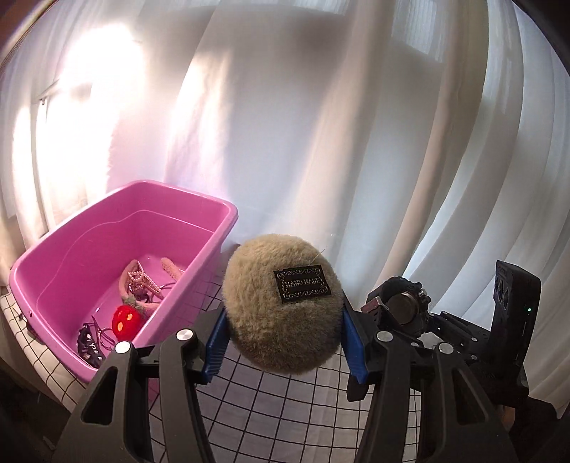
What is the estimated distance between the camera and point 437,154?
224 mm

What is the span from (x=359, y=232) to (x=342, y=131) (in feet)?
0.666

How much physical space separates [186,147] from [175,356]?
1.196 feet

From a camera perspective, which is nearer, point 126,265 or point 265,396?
point 265,396

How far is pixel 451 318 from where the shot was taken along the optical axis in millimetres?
172

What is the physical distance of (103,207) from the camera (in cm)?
28.3

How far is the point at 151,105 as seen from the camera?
0.954 ft

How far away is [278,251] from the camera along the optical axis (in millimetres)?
107

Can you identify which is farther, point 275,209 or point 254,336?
point 275,209

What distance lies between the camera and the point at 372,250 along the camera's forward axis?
365mm

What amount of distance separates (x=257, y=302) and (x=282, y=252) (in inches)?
1.09

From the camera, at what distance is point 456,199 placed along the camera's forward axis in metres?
0.286

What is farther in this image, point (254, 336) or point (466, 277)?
point (466, 277)

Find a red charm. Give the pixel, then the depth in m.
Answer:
[125, 320], 0.270 m

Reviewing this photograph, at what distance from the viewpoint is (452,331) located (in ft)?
0.507

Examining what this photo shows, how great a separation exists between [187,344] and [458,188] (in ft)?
1.344

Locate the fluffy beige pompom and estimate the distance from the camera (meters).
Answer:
(281, 306), 0.093 meters

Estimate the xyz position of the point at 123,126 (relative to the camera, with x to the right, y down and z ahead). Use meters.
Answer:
(-0.286, -0.196, 0.269)

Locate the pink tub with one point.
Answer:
(214, 228)

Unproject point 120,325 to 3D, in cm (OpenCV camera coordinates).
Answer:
(-26.8, 14.2, 26.0)

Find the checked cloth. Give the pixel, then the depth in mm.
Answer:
(285, 420), 249 mm
